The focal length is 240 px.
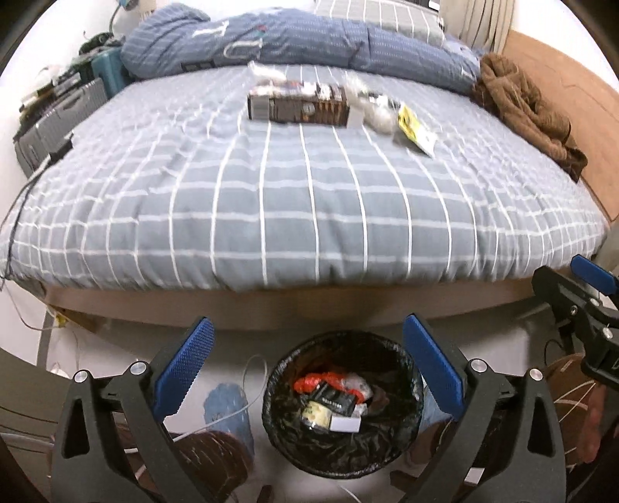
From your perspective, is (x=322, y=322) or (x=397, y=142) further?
(x=322, y=322)

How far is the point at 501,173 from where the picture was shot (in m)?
0.318

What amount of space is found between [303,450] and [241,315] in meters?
0.271

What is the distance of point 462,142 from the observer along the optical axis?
36.4 centimetres

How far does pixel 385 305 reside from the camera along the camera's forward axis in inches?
13.35

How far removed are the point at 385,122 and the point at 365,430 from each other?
2.005 feet

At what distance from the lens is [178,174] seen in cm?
23.5

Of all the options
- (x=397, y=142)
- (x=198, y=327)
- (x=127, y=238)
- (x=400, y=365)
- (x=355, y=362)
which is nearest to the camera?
(x=198, y=327)

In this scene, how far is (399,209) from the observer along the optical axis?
222mm

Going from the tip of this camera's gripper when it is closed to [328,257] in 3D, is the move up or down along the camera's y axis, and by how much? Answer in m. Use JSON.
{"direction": "up", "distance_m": 0.032}

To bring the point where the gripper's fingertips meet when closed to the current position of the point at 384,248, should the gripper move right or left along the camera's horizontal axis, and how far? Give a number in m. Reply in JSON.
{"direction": "right", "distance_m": 0.074}

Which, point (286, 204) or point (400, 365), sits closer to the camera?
point (286, 204)

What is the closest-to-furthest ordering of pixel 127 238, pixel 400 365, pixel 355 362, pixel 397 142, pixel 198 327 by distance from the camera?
1. pixel 198 327
2. pixel 127 238
3. pixel 397 142
4. pixel 400 365
5. pixel 355 362

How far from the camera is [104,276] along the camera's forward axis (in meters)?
0.211

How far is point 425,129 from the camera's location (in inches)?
13.52

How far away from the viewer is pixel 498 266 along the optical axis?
0.242 m

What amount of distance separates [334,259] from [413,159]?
0.181m

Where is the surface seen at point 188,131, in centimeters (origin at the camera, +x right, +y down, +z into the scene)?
(-18.1, -18.8, 29.7)

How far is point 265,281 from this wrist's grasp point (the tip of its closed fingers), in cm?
9.7

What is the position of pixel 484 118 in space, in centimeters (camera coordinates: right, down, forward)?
(63.6, -48.8, 57.1)

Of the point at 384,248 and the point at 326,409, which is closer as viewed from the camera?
the point at 384,248

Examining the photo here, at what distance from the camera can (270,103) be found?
29.9 centimetres

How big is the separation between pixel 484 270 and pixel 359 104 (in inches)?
12.30

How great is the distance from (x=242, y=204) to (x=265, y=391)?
303 mm

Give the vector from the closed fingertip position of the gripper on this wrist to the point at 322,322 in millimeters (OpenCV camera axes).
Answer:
(26, 79, 255)

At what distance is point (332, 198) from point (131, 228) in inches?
8.48

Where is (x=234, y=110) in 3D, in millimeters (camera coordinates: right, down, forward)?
(-127, -249, 346)
